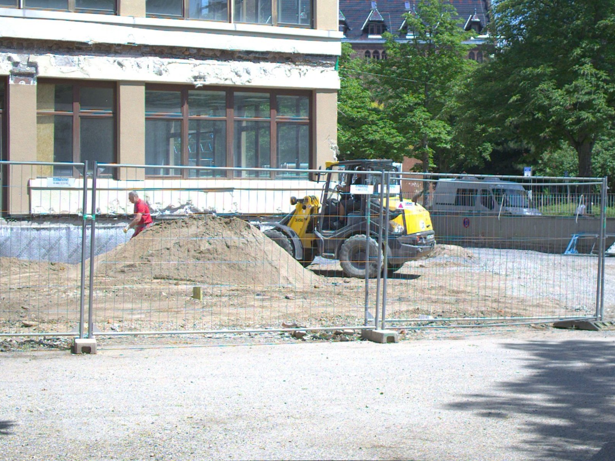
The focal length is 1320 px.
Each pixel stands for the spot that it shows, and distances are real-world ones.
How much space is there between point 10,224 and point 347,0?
37.6 ft

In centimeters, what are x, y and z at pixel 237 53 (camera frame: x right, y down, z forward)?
(-190, -478, 3586)

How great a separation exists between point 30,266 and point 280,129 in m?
11.1

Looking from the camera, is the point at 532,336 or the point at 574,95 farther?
the point at 574,95

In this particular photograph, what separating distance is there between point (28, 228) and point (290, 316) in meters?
16.1

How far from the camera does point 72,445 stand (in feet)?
28.7

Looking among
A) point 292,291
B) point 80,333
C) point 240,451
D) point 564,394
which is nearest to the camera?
point 240,451

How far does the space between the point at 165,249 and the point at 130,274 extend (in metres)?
0.82

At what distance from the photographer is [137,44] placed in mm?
34291

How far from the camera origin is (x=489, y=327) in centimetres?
1639

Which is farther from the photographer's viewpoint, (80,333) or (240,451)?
(80,333)

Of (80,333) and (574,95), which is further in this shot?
(574,95)

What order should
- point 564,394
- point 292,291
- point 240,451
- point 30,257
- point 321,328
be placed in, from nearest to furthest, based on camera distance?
point 240,451
point 564,394
point 321,328
point 292,291
point 30,257

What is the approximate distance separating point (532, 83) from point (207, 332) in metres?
30.7

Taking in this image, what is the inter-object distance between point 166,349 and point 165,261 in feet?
34.6

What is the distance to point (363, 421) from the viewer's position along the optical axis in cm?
977

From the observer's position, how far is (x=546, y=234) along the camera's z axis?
43.6m

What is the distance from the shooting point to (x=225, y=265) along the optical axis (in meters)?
24.8

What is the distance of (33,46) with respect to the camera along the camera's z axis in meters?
33.1

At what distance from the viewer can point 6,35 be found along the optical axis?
32.6 m

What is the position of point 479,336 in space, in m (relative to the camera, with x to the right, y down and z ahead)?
(2.15, 1.31, 16.38)

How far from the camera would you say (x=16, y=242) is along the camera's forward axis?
32.8 metres

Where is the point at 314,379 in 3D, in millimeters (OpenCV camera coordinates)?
(64, 1378, 12264)
